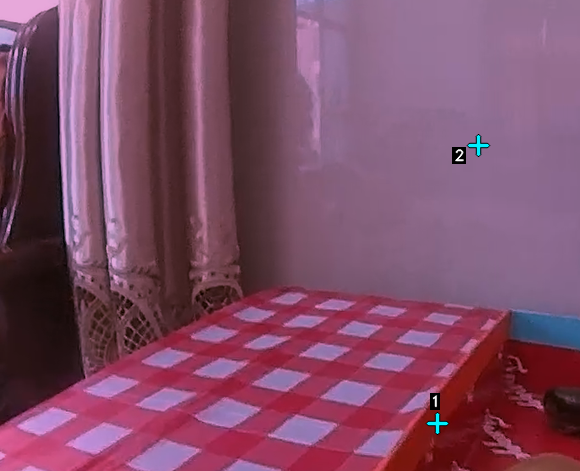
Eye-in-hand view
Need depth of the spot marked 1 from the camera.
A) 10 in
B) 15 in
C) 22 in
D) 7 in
A
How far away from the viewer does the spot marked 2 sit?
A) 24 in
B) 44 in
A
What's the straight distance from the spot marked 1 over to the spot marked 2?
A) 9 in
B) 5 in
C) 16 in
C
